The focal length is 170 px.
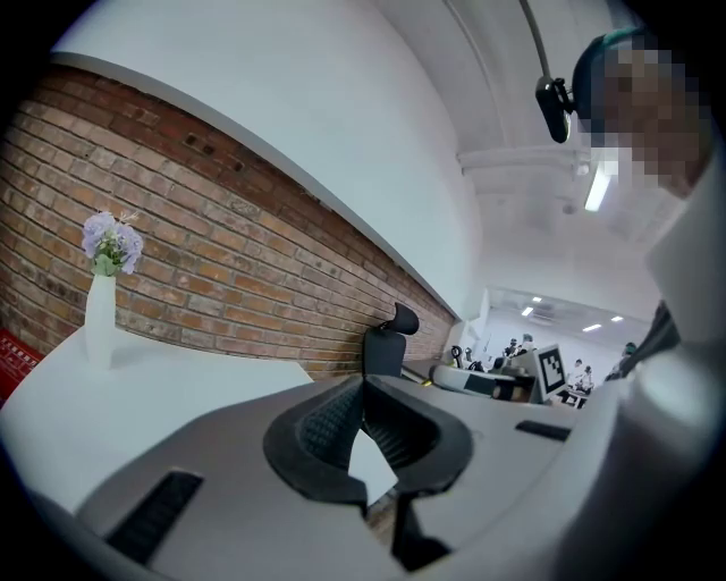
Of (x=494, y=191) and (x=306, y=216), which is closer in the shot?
(x=306, y=216)

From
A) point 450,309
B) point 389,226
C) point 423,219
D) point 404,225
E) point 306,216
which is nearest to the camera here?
point 306,216

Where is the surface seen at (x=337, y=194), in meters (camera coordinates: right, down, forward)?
(-0.092, -0.347, 0.573)

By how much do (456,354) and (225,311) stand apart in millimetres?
2660

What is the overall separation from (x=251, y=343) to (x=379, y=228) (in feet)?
2.385

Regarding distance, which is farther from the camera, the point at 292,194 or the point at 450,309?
the point at 450,309

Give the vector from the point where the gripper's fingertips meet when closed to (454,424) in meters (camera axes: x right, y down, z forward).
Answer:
(0.027, -0.001, -0.059)

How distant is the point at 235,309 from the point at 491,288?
3.443 meters

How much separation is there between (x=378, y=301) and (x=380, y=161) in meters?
0.778

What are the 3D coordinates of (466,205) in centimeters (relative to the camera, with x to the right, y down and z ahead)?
(125.2, -101.3, 175.9)

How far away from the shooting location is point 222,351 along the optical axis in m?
0.503

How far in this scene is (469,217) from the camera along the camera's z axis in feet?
6.156

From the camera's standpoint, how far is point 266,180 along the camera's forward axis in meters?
0.508

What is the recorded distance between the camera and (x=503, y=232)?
257.2 centimetres

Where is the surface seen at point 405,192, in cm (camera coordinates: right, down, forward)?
(23.5, -53.7, 85.4)

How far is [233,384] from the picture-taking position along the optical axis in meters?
0.402

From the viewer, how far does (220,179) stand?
404 millimetres

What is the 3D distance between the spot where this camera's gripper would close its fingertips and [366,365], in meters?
0.837

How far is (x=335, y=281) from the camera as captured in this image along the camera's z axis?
817mm

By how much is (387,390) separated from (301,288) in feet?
2.202

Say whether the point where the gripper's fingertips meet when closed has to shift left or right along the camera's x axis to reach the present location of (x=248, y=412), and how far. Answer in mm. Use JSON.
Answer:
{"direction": "left", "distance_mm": 58}

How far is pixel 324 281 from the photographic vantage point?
0.777m

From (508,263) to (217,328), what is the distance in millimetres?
3604

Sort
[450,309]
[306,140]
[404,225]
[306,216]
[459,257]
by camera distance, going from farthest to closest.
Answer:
1. [450,309]
2. [459,257]
3. [404,225]
4. [306,216]
5. [306,140]

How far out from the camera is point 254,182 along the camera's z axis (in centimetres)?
48.3

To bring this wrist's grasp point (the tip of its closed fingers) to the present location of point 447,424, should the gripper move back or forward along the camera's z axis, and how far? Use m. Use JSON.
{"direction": "back", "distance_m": 0.058}

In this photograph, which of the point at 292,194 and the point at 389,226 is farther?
the point at 389,226
